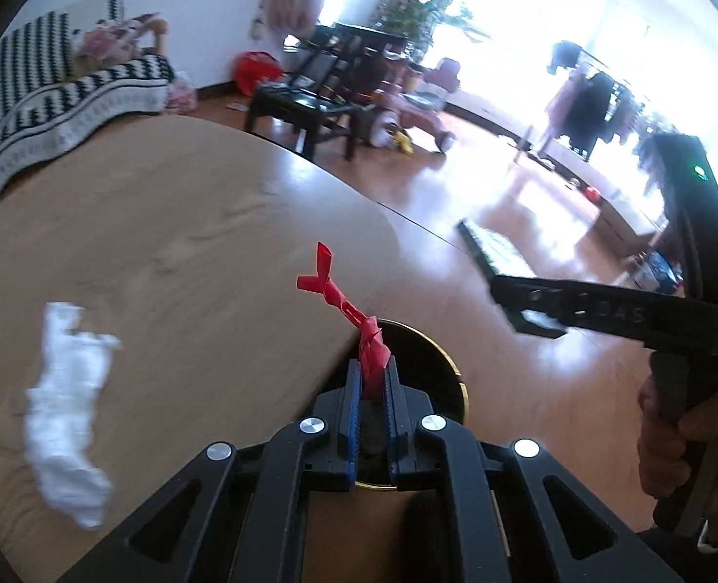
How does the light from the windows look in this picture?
Very bright and overexposed

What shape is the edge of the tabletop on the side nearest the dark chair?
Curved and rounded

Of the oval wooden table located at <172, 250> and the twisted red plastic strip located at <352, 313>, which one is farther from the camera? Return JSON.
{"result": "oval wooden table"}

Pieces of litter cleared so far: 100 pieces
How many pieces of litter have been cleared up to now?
100 pieces

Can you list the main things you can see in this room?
Table, crumpled white tissue, red strip, gripper, bin, dark chair, ride-on toy, plant, hanging clothes, patterned throw, a hand

